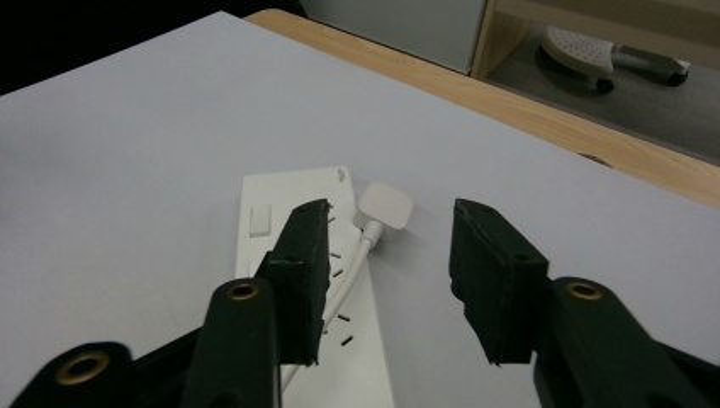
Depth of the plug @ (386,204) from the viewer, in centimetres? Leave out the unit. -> 25.8
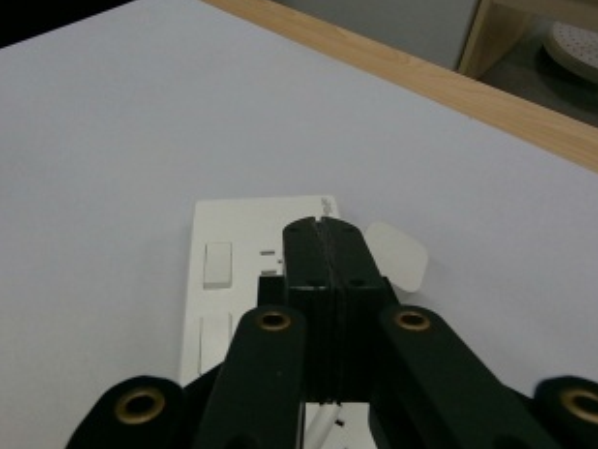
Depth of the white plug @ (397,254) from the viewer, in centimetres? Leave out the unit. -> 21.4
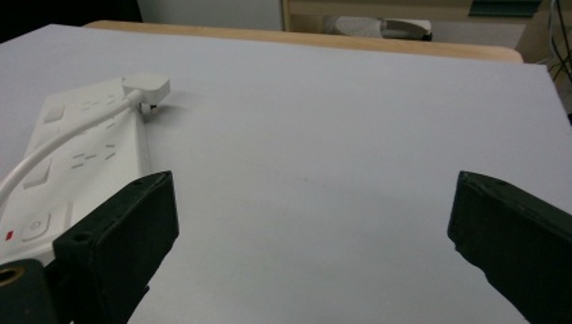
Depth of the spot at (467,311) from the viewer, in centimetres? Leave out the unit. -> 14.5
